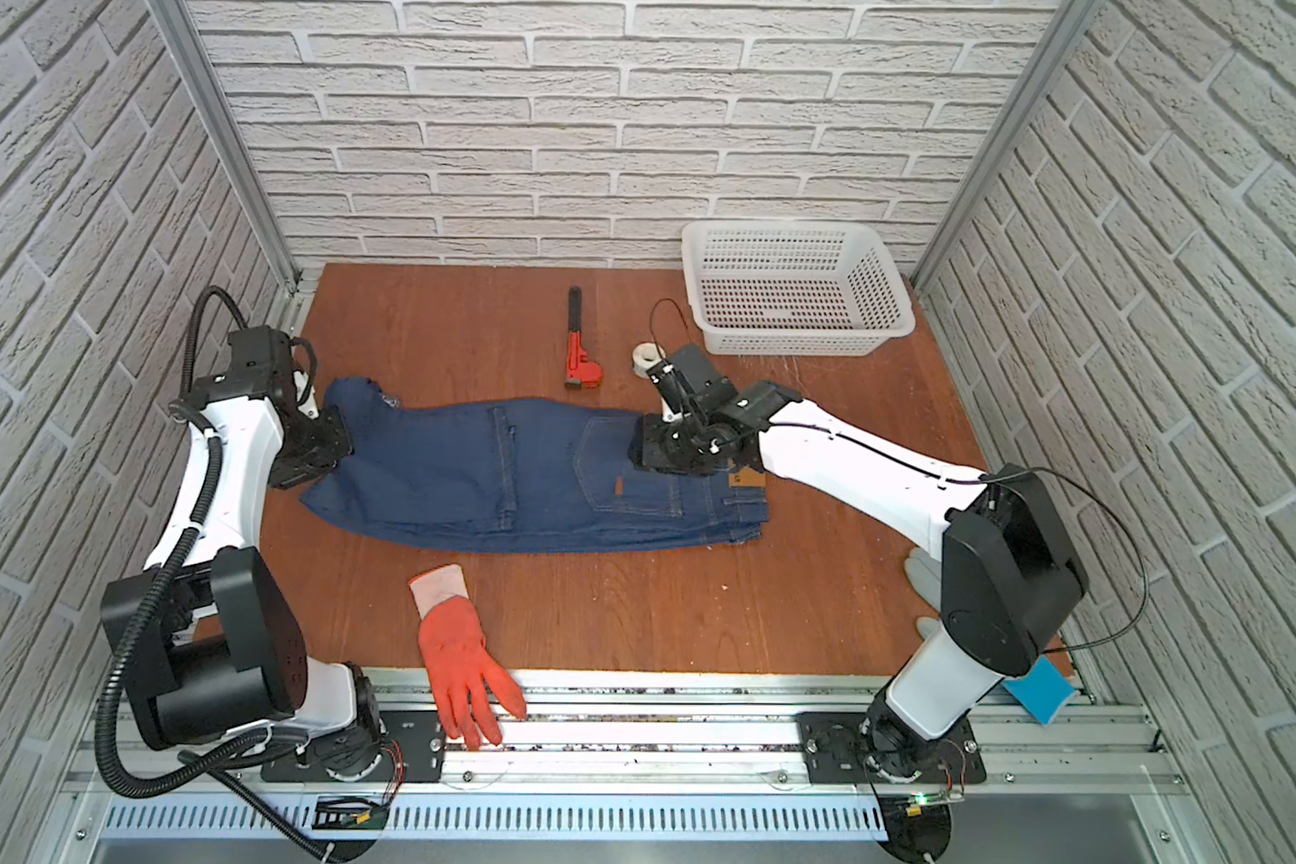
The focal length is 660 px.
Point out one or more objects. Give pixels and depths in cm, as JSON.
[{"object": "white plastic perforated basket", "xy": [827, 287], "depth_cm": 124.0}, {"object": "red black pipe wrench", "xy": [581, 372], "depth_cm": 109.1}, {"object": "red work glove", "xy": [467, 681], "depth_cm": 78.3}]
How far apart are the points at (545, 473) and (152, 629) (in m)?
0.60
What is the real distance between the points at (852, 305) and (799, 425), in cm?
69.8
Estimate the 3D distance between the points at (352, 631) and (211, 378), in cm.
40.9
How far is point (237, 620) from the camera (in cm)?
42.7
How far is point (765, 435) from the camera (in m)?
0.61
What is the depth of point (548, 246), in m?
1.24
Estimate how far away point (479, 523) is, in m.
0.92
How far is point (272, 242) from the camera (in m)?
1.18
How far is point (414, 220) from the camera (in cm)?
118.5
